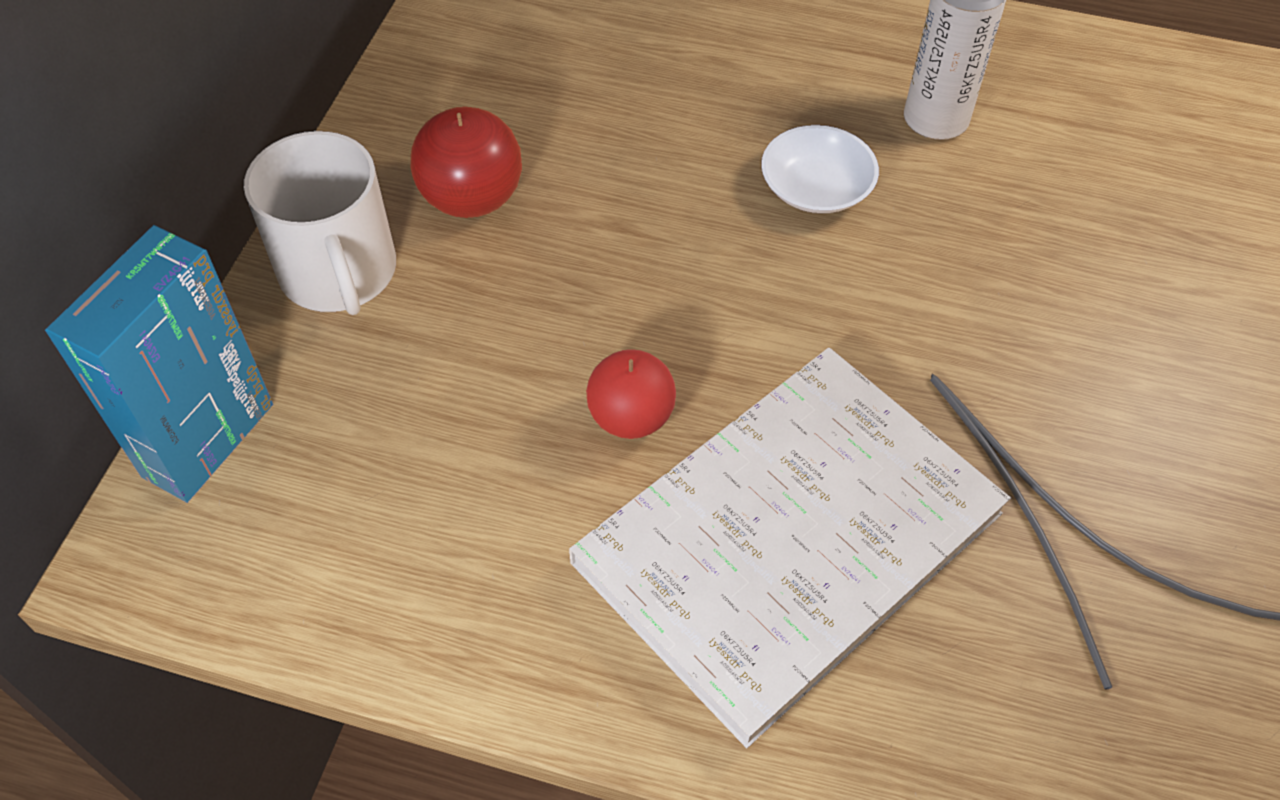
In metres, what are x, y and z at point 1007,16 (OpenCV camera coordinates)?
(0.320, -0.334, 1.086)

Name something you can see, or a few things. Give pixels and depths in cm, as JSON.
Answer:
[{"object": "bowl", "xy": [820, 168], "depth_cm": 97.8}, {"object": "book", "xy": [787, 541], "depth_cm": 77.6}]

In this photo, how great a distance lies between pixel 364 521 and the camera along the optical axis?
2.649 ft

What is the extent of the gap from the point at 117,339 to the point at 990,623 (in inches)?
21.18

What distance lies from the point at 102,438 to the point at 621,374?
0.41m

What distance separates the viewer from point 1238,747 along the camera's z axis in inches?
28.57

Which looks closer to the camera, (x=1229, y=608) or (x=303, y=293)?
(x=1229, y=608)

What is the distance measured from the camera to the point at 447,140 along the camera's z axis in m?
0.90

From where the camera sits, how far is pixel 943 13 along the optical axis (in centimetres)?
90.5

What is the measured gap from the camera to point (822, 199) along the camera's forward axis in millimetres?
960

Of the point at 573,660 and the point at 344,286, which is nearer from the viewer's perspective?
the point at 573,660

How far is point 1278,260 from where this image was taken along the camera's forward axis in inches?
36.68

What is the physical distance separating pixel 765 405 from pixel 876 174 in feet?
0.76

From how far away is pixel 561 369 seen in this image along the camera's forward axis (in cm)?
87.5

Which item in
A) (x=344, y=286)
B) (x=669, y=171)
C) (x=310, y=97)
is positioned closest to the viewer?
(x=344, y=286)

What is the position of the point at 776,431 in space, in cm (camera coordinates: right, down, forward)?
(9.0, 2.1, 82.2)

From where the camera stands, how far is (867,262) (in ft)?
3.05
